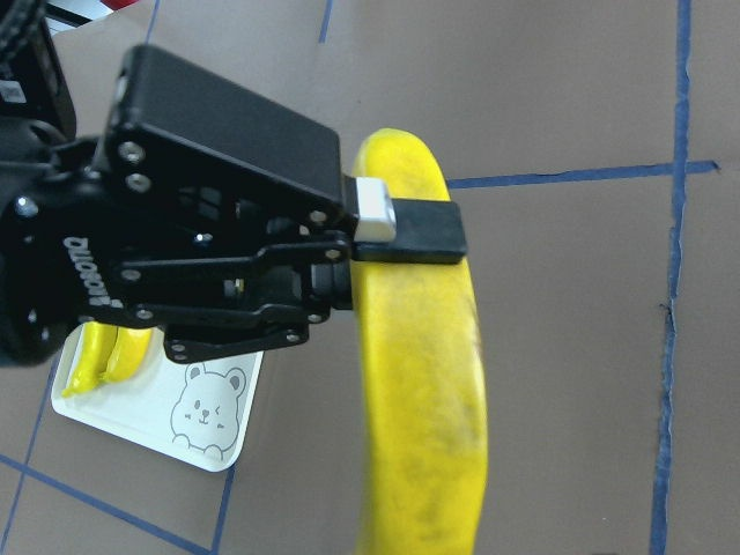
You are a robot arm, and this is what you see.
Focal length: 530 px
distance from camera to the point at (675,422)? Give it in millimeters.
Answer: 370
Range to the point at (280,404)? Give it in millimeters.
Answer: 557
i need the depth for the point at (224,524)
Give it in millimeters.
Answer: 553
